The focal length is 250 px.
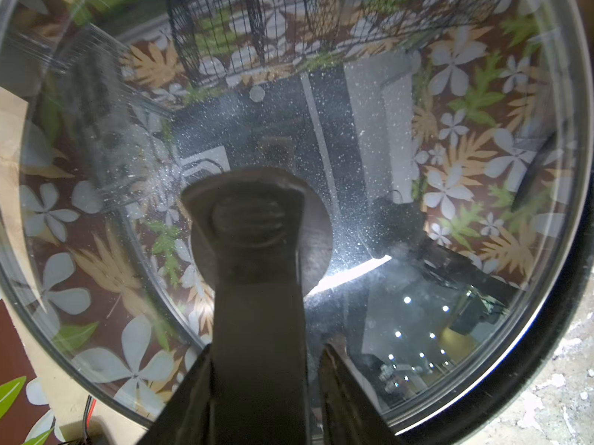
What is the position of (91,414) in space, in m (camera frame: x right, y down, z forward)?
(-0.236, 0.206, 0.266)

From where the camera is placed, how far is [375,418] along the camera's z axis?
0.217 ft

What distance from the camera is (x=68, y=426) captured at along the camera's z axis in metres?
0.27

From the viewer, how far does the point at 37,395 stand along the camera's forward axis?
300 millimetres

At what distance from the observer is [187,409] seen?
0.204ft

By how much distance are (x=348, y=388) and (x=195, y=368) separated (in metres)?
0.05

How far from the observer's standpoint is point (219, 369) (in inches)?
2.98

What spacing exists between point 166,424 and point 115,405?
0.13 m

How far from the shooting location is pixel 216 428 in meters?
0.07

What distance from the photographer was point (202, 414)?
71mm

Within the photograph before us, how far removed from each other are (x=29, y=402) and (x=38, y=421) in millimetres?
29

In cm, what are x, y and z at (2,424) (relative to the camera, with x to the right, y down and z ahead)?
(-34.4, 22.1, 26.0)

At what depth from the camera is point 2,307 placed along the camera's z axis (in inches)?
10.94
